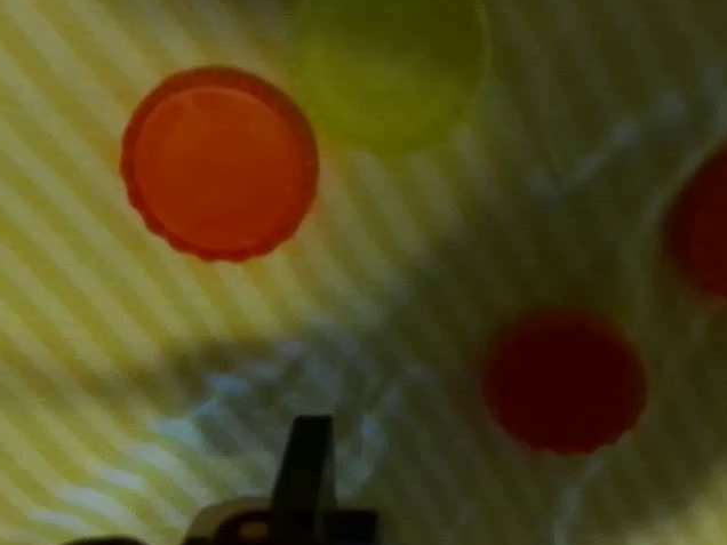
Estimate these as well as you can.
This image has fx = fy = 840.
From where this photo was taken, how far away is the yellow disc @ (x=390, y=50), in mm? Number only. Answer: 132
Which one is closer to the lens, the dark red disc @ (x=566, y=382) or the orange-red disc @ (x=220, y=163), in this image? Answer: orange-red disc
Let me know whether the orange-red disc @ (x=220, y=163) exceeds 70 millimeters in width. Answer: no
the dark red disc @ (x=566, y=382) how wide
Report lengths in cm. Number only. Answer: 3.2
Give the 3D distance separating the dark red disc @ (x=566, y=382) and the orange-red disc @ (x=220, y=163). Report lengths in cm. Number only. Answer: 7.7
